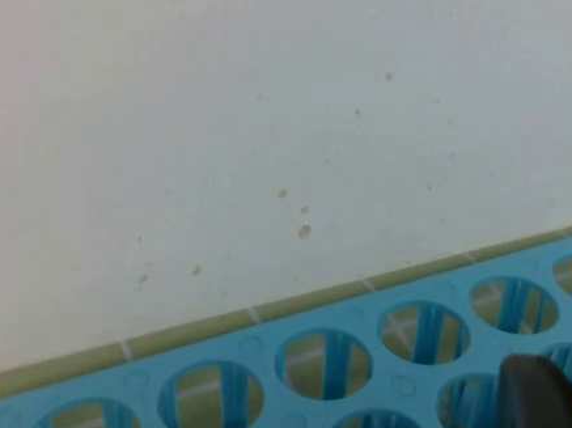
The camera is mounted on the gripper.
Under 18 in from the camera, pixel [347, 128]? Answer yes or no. Yes.
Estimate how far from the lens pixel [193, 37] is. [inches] 10.5 in.
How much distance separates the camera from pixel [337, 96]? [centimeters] 30.3 cm.
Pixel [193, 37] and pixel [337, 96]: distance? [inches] 2.5 in.
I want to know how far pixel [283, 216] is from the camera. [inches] 12.9 in.
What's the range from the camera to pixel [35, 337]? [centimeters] 31.6 cm.
